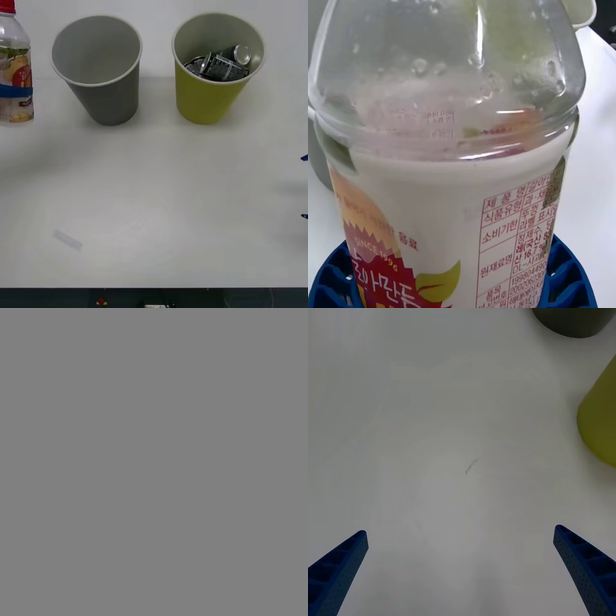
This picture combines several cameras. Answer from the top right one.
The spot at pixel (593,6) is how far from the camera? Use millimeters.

The camera is 418 mm from the spot at pixel (593,6).

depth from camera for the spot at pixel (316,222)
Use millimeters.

Estimated at 363 mm.

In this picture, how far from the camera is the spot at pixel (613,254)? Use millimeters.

Looks like 519 mm.

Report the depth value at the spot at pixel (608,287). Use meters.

Roughly 0.486 m.

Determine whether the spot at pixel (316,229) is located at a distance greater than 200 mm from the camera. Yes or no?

yes

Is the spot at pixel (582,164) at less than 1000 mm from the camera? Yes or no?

yes

